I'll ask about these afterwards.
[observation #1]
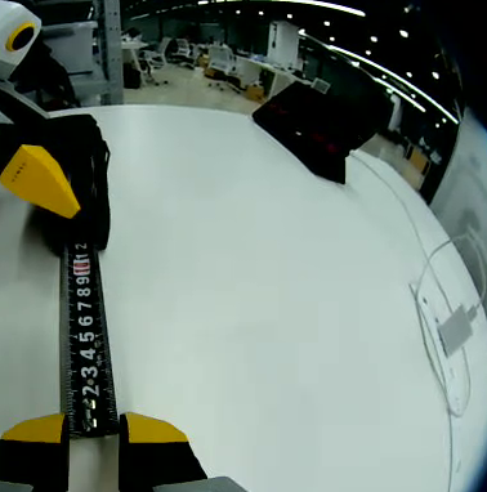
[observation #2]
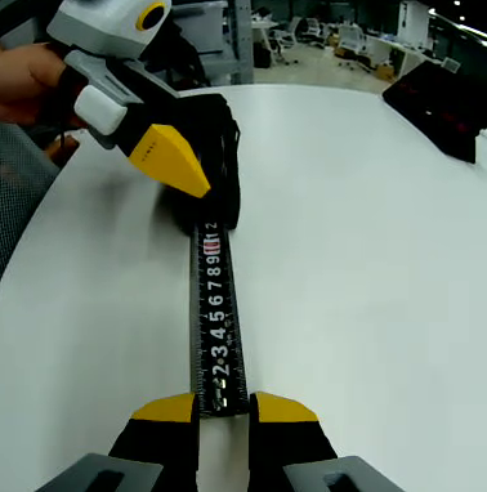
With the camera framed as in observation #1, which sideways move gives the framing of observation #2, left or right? left
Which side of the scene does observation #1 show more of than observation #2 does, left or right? right
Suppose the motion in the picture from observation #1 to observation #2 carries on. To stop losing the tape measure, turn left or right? right
